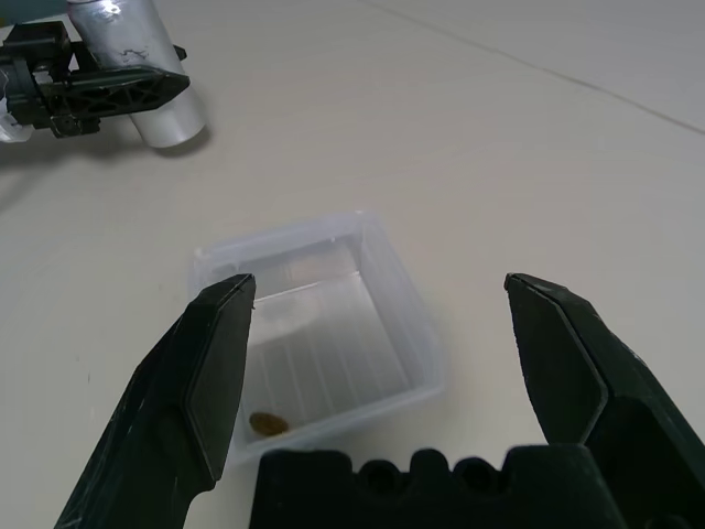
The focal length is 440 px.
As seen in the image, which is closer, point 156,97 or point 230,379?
point 230,379

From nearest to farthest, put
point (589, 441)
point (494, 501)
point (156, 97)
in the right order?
point (494, 501) < point (589, 441) < point (156, 97)

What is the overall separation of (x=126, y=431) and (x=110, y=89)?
0.925 ft

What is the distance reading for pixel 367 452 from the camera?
0.20m

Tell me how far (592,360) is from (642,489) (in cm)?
2.2

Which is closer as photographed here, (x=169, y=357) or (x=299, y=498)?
(x=299, y=498)

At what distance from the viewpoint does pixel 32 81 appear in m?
0.27

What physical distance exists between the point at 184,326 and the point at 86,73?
0.899 feet

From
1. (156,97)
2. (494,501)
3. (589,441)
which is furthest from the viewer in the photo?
(156,97)

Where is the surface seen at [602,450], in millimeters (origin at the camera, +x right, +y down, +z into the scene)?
(48, 35, 80)

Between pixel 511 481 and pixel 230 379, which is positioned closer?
pixel 511 481

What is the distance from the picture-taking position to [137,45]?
0.28m

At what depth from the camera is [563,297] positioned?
0.10 meters

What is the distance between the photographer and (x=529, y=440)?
0.20 meters

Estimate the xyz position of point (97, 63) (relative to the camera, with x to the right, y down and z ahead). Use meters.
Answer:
(-0.166, -0.134, 0.289)

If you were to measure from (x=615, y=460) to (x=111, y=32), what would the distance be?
331 mm

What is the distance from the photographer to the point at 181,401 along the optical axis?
2.91 inches

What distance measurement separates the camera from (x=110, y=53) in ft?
0.92

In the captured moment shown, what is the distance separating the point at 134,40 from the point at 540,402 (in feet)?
1.02

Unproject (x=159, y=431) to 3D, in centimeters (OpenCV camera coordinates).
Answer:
(-3.1, 2.8, 7.2)

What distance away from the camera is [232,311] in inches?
4.04

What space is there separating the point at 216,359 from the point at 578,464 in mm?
67

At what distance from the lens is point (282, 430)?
0.21 meters
